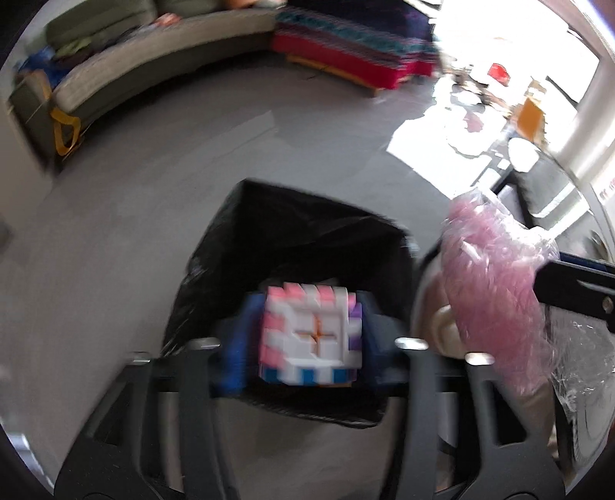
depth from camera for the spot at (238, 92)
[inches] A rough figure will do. 39 inches
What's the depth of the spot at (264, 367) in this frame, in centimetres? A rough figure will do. 7 centimetres
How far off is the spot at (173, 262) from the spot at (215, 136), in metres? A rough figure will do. 0.53 metres
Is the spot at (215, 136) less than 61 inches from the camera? yes
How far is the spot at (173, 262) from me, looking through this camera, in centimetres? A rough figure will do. 52 centimetres
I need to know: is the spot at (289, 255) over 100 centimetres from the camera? no
